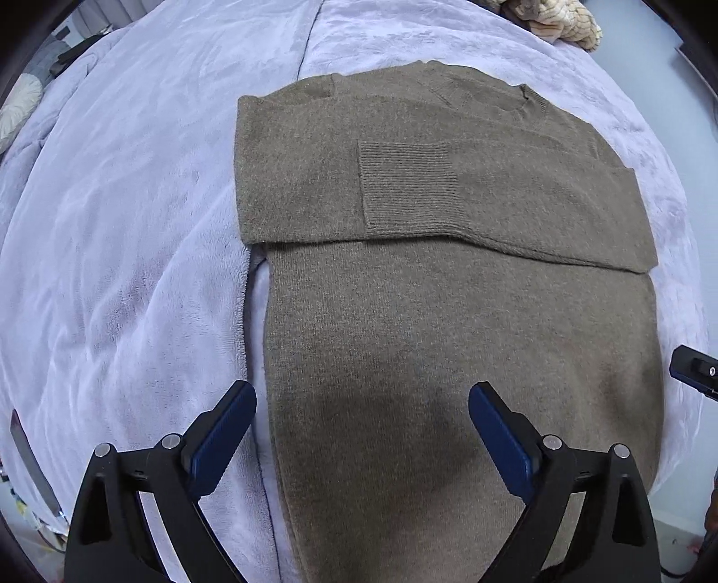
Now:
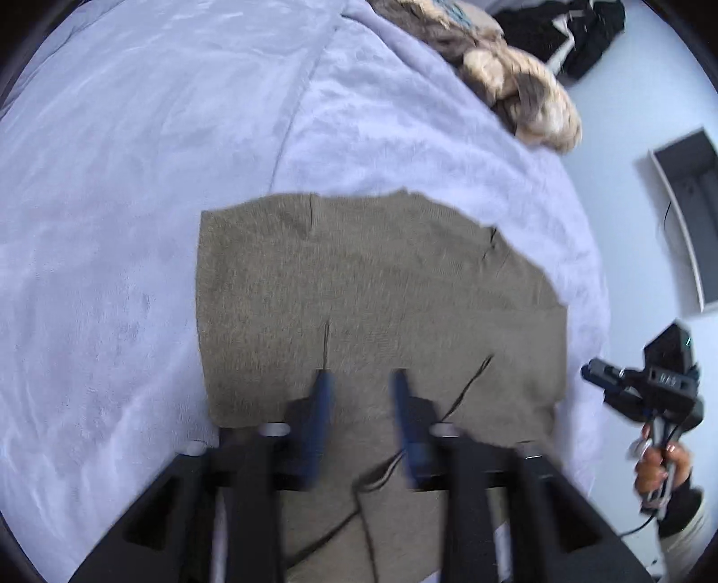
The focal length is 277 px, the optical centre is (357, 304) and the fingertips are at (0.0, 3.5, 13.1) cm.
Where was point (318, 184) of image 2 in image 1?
[338, 70]
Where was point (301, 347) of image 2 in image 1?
[333, 165]
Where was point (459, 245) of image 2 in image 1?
[488, 95]
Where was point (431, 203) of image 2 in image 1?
[448, 65]
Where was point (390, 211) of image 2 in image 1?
[407, 72]
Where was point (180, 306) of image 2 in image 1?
[225, 170]
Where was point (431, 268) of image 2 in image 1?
[462, 108]
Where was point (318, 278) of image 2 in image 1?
[344, 115]
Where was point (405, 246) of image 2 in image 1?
[428, 93]
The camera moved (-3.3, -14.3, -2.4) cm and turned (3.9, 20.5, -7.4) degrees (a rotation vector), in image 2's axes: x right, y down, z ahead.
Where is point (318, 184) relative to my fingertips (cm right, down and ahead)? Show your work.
Same point in image 1: (338, 70)
Lens distortion: too large to triangulate
Depth by eye ≈ 25.8 cm
Right of the camera ≈ -3.9 cm
Down from the camera ≈ -12.1 cm
From the fingertips = (right, down, depth) - fingertips = (-3.9, -12.1, 25.8) - (0.0, 3.5, 13.1) = (-3.9, -15.6, 12.7) cm
Is that point where the fingertips would close? no
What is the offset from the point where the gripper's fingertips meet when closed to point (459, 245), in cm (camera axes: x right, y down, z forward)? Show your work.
Same point in image 1: (488, 95)
Lens distortion: too large to triangulate
Depth by eye ≈ 31.5 cm
Right of the camera ≈ 12.4 cm
Down from the camera ≈ -7.2 cm
From the fingertips = (right, down, depth) - fingertips = (12.4, -7.2, 31.5) - (0.0, 3.5, 13.1) = (12.4, -10.7, 18.4) cm
Is that point where the fingertips would close? no
